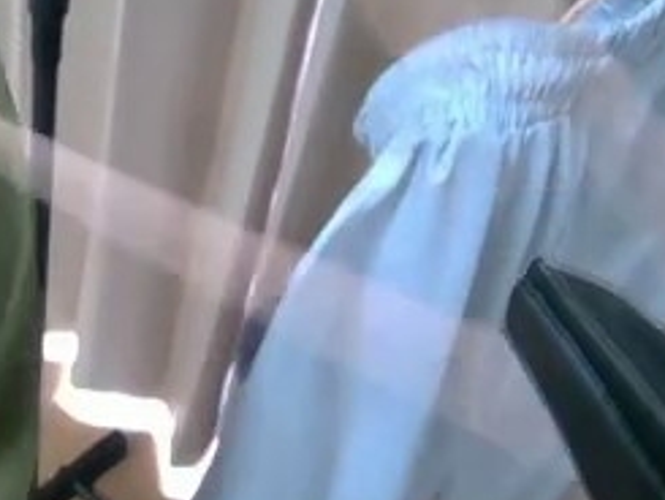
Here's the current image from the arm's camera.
Distance from camera: which is greater, the spot at <134, 430> or the spot at <112, 72>?
(A) the spot at <112, 72>
(B) the spot at <134, 430>
B
How much further from the lens than the spot at <256, 118> is the spot at <66, 476>?
(A) 29 cm
(B) 62 cm
(C) 43 cm
A
Find the distance between the spot at <183, 305> and the camera.
(A) 112 cm
(B) 157 cm
(C) 79 cm
A
Tell me the distance from the camera to the spot at <519, 123>.
(A) 96 cm
(B) 62 cm
(C) 41 cm
(D) 147 cm
C
what is distance of the spot at <601, 36> to the camera
(A) 9 cm
(B) 4 cm
(C) 42 cm
(D) 19 cm
C
How far off is the spot at <66, 476> from the spot at <256, 118>?
(A) 63 cm
(B) 32 cm
(C) 16 cm
A
